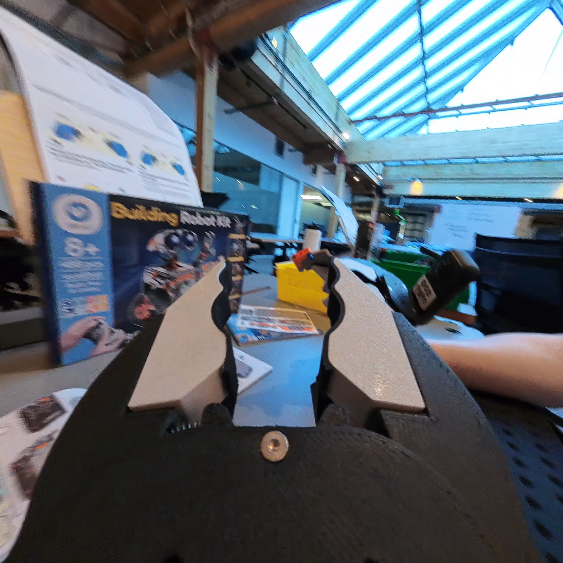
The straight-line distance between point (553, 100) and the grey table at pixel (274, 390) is 7947 mm.
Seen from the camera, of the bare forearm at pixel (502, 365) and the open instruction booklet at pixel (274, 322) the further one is the open instruction booklet.
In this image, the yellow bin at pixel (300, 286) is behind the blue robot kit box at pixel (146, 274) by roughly 282 mm.
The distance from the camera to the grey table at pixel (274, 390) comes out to 308 mm.
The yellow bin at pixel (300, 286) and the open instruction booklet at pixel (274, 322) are 162 mm apart.
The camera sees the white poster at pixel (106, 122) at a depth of 419 mm.
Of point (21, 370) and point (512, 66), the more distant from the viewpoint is point (512, 66).
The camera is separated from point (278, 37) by 3705 mm.
